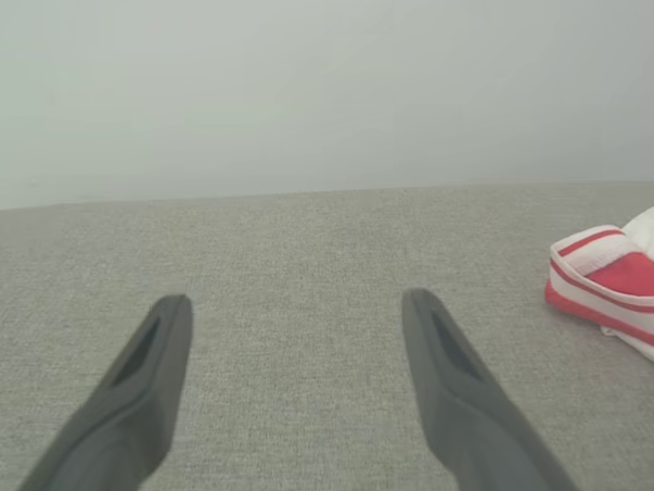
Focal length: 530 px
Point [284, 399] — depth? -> 9.3 inches.
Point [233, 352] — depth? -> 10.4 inches.
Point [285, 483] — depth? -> 7.9 inches.
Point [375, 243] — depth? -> 13.9 inches.
